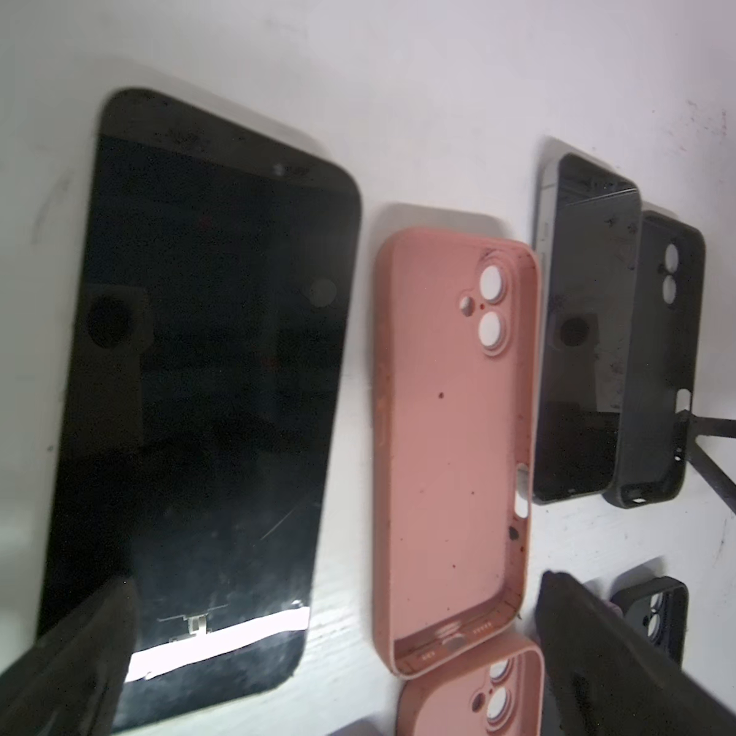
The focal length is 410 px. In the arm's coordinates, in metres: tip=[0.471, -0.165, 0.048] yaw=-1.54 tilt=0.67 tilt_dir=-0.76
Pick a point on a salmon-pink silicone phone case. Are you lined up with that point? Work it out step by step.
Salmon-pink silicone phone case: pixel (453, 701)
Where the gripper would land, going straight down: (283, 545)
Offset right in the image ≈ 0.079 m
Offset up in the image ≈ -0.082 m
Image right, in the arm's axes = (cos(yaw), sin(yaw)) = (cos(-1.54), sin(-1.54)) = (0.031, -1.000)
Image up, in the arm's axes = (-sin(yaw), cos(yaw)) = (1.000, 0.031)
Move = offset right × image right + offset up × image up = 0.079 × (0.031, -1.000) + (-0.082) × (1.000, 0.031) = (-0.080, -0.082) m
Goal = tip + move = (0.471, -0.165) + (-0.080, -0.082) = (0.391, -0.247) m
Distance to move = √((-0.080)² + (-0.082)²) = 0.115 m
Lined up (within 0.02 m)? 0.115 ≥ 0.02, so no
